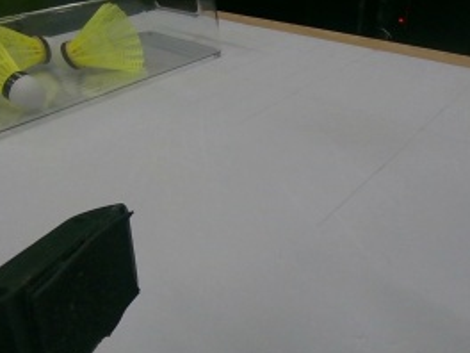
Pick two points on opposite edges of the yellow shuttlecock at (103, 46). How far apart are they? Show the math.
Real span ≈ 4.9 cm
Edge pixels: (85, 27), (127, 71)
Span in the image = sqrt((127 - 85)^2 + (71 - 27)^2) = 61 px
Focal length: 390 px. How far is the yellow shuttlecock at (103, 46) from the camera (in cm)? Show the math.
Distance from the camera = focal length * real span / span in the image = 390 * 4.9 / 61 = 31.3 cm
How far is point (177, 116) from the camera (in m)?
0.317
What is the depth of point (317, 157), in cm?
26.5
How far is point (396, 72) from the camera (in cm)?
38.7
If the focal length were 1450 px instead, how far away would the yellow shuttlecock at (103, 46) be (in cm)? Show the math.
Distance from the camera = focal length * real span / span in the image = 1450 * 4.9 / 61 = 116.5 cm
